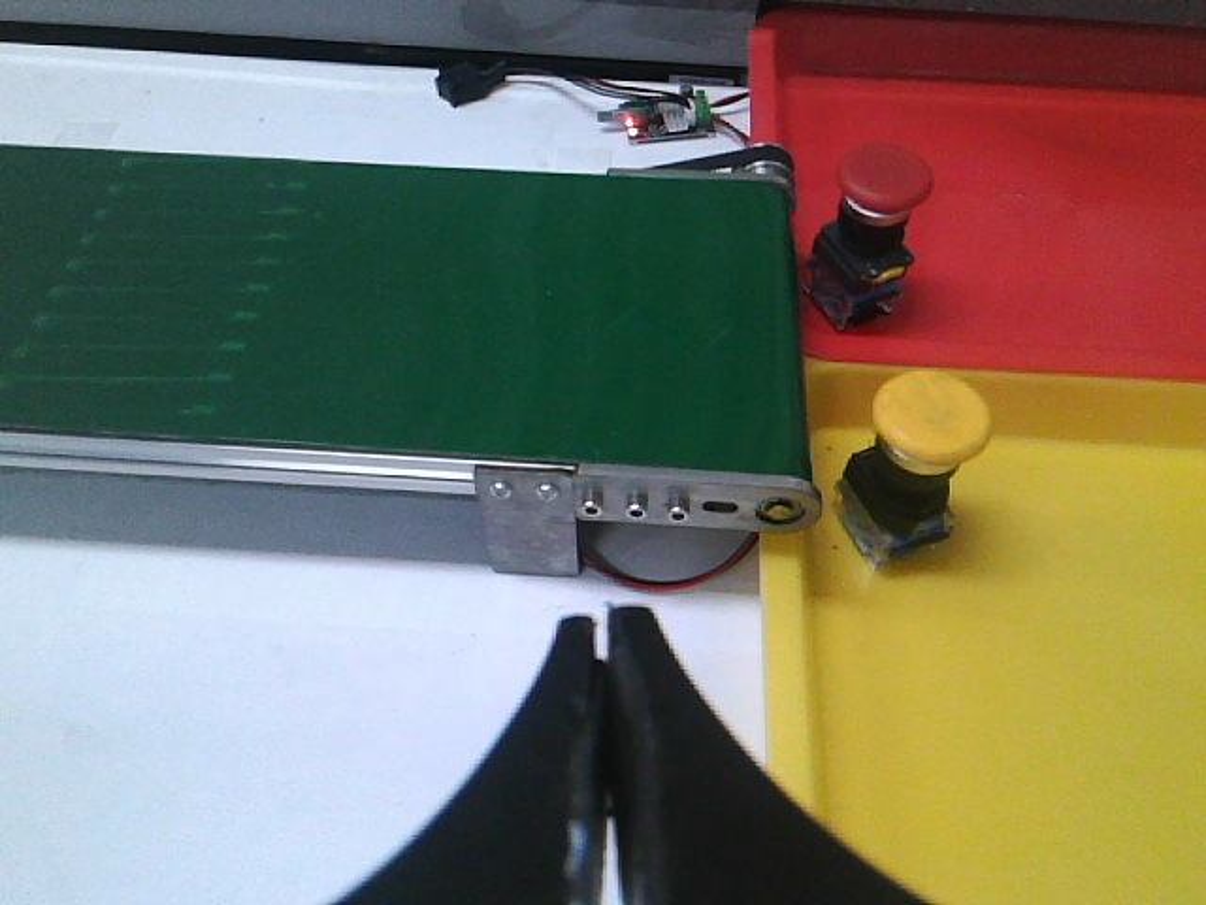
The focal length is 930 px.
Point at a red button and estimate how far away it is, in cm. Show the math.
Pixel: (880, 178)
Edge pixels: (837, 179), (931, 179)
Size in pixels = 931 - 837 = 94 px
Physical size ≈ 3.7 cm
Distance = focal length × physical size / size in pixels = 930 × 3.7 / 94 = 36.6 cm
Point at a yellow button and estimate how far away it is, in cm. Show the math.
Pixel: (928, 413)
Edge pixels: (905, 374), (958, 463)
Size in pixels = √((958 - 905)² + (463 - 374)²) = 104 px
Physical size ≈ 3.5 cm
Distance = focal length × physical size / size in pixels = 930 × 3.5 / 104 = 31.3 cm
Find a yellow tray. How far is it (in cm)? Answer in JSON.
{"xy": [986, 702], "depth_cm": 32.5}
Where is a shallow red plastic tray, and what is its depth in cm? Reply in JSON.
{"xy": [1058, 240], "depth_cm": 46.2}
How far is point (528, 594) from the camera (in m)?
0.35
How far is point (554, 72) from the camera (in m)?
0.56
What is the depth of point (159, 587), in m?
0.35
